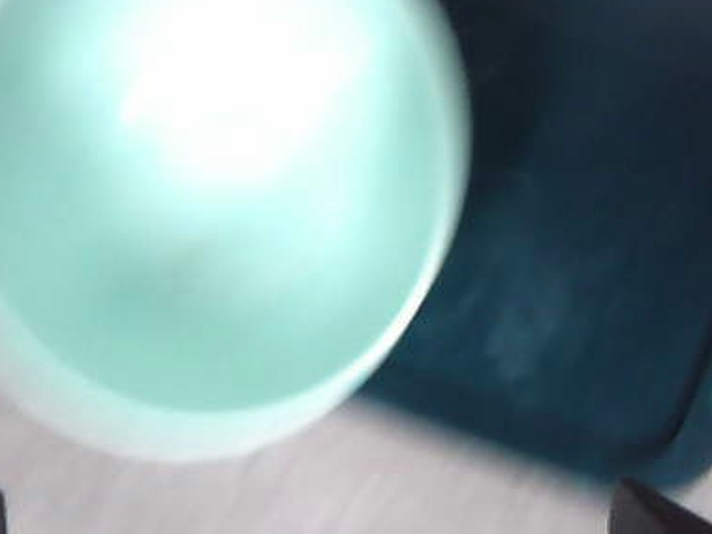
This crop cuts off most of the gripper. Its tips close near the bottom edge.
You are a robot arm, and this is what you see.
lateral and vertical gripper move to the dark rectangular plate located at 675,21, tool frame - 9.4 cm to the right; 6.1 cm up
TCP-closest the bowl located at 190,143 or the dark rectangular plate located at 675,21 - the bowl
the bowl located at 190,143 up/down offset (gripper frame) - 2.8 cm up
